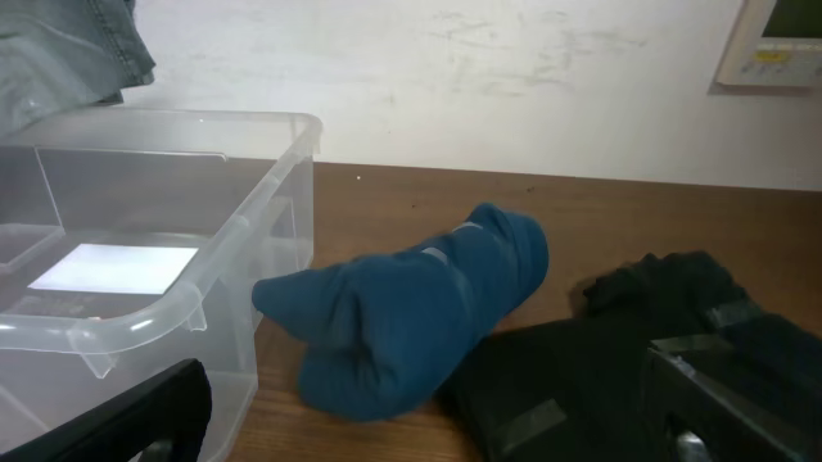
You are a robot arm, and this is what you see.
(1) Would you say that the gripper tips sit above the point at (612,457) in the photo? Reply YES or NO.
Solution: YES
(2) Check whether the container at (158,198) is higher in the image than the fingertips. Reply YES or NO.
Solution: YES
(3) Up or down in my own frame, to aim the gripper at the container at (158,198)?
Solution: down
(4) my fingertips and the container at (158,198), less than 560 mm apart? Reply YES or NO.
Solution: YES
